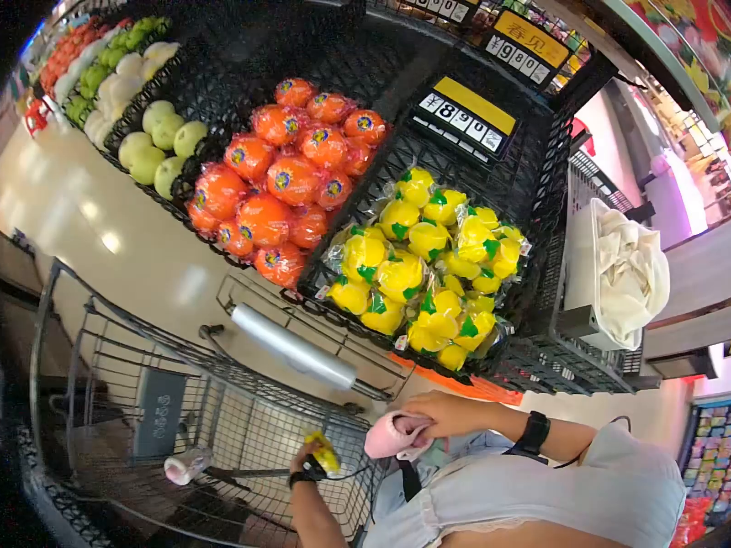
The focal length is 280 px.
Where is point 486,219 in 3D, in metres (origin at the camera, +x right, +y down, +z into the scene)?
(0.220, -0.102, 0.474)

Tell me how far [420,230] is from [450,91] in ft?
1.113

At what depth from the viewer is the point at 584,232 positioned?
51.5 cm

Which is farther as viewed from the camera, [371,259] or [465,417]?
[371,259]

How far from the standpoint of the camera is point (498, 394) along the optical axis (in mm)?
926

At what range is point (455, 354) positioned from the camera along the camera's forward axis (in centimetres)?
44.7

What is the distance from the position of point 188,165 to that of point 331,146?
0.266m

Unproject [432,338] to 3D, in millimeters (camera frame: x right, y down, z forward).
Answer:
(108, 105, 439)

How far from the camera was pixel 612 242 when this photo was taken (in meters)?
0.388

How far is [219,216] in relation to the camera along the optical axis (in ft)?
1.330

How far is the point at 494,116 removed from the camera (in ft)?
1.613

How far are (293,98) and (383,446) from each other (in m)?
0.625

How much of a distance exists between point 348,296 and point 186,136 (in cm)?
47.7

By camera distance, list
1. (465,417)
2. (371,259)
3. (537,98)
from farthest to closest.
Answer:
(537,98)
(371,259)
(465,417)

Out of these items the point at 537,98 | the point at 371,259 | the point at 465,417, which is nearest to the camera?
the point at 465,417

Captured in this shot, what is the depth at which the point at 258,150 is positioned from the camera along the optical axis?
15.96 inches

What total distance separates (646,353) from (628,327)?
252 mm

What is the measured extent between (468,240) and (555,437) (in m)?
0.337

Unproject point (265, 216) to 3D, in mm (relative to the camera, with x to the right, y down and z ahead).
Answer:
(-148, -83, 386)

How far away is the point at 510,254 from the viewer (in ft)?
1.395

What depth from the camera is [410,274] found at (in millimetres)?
412

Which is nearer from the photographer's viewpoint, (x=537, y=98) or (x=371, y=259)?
(x=371, y=259)

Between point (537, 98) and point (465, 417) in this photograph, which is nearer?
point (465, 417)
